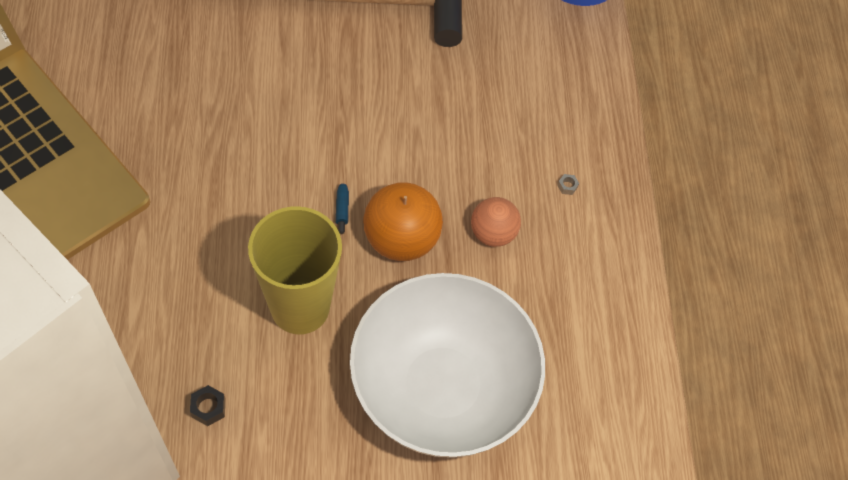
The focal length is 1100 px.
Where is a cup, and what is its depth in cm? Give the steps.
Location: (296, 260)
Endpoints: (250, 260), (335, 277)
Apparent size = sqrt((335 - 250)^2 + (277 - 260)^2) = 87 px
Real size: about 6.6 cm
Distance = focal length * real size / apparent size = 1100 * 6.6 / 87 = 83.4 cm
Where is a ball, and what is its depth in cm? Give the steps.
Location: (496, 221)
Endpoints: (471, 222), (520, 222)
Apparent size = 520 - 471 = 49 px
Real size: about 4.1 cm
Distance = focal length * real size / apparent size = 1100 * 4.1 / 49 = 92.0 cm
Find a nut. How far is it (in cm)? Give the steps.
Location: (203, 396)
Endpoints: (208, 385), (208, 425)
Apparent size = 425 - 385 = 40 px
Real size: about 3.2 cm
Distance = focal length * real size / apparent size = 1100 * 3.2 / 40 = 88.0 cm
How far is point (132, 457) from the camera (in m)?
0.731
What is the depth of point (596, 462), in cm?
86.8
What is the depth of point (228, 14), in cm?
105.4
